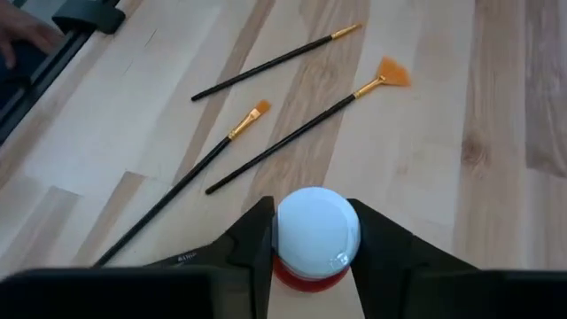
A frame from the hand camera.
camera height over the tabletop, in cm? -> The camera is at 18.5 cm.
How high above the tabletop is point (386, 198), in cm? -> It's 0.0 cm up.
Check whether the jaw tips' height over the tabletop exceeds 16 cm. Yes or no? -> no
